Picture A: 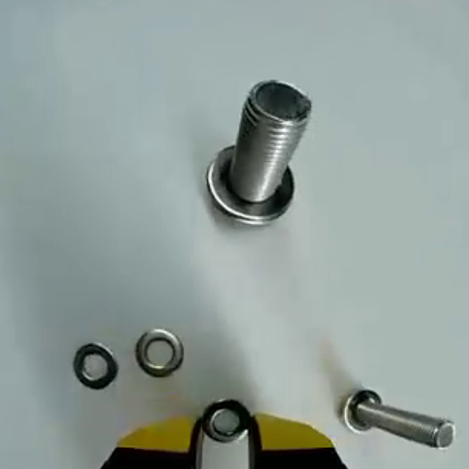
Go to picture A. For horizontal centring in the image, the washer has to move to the right.
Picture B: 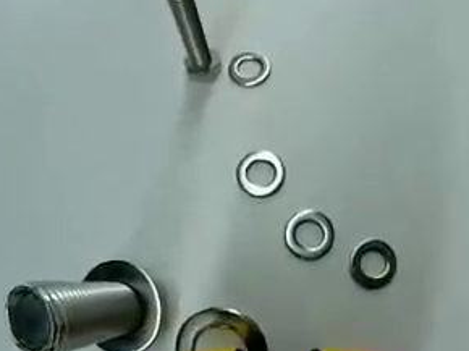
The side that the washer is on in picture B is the right.
